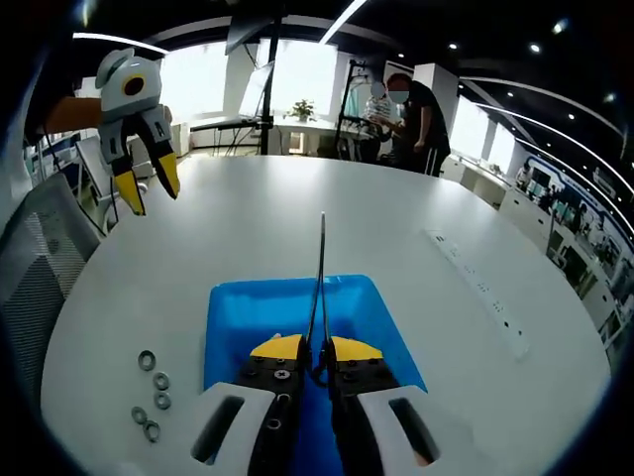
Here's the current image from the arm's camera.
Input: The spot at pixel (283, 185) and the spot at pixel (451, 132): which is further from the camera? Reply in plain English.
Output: My answer is the spot at pixel (451, 132).
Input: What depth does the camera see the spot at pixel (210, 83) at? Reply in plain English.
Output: The camera is 106.5 inches from the spot at pixel (210, 83).
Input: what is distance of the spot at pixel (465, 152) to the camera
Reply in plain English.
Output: 146.0 inches.
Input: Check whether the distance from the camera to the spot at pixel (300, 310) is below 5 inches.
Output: no
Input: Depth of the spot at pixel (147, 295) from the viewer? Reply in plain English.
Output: The spot at pixel (147, 295) sits about 6.4 inches away.
